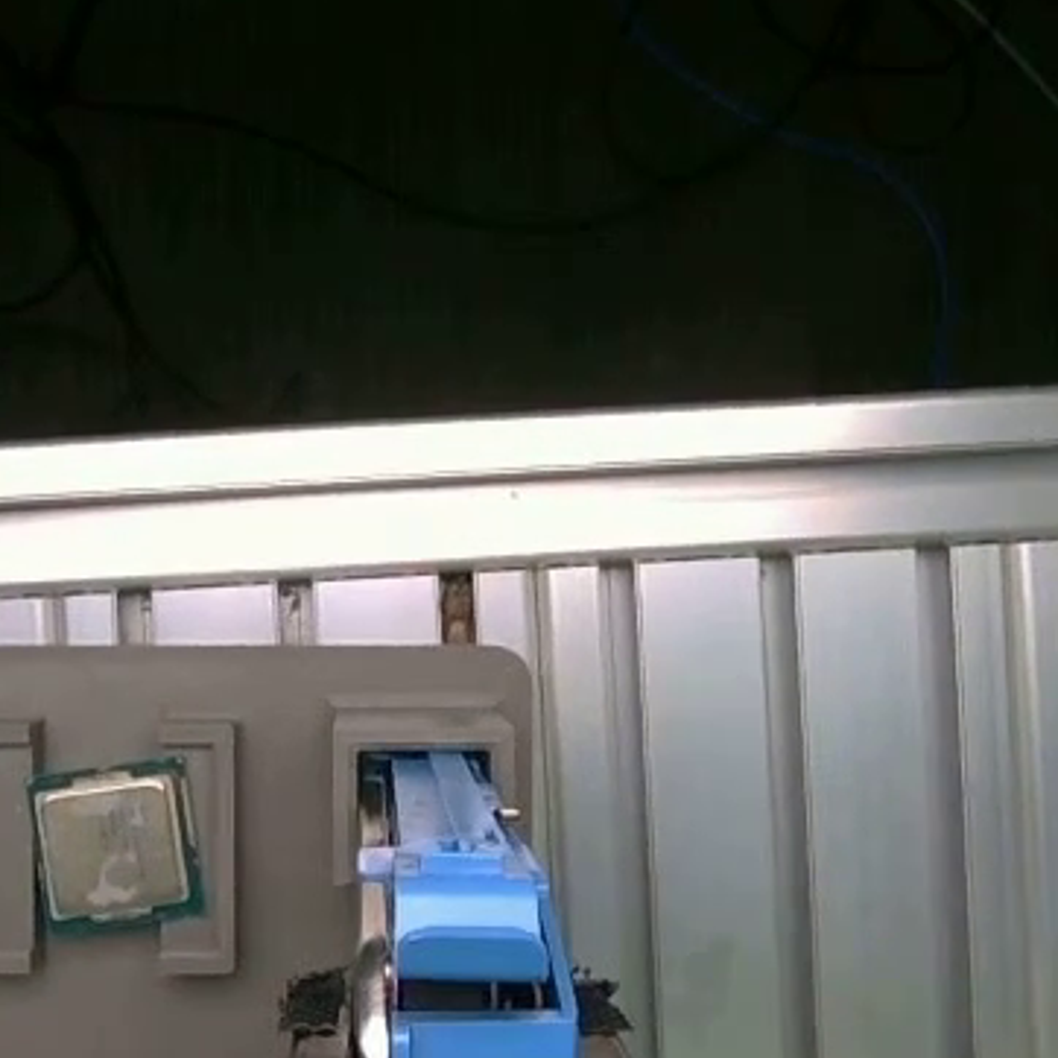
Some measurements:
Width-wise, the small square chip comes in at 3.6 centimetres.
